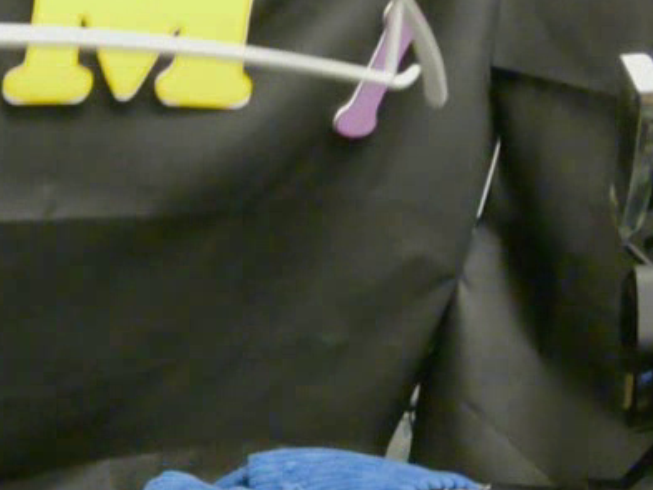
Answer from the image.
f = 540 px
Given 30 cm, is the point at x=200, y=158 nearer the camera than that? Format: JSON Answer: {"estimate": false}
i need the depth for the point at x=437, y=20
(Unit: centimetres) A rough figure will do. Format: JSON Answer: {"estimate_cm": 84}
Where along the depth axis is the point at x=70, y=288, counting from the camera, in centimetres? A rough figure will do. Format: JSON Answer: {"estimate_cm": 68}
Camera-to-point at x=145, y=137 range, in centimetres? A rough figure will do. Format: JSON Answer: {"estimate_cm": 65}
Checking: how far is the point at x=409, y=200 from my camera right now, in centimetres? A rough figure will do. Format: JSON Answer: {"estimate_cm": 96}
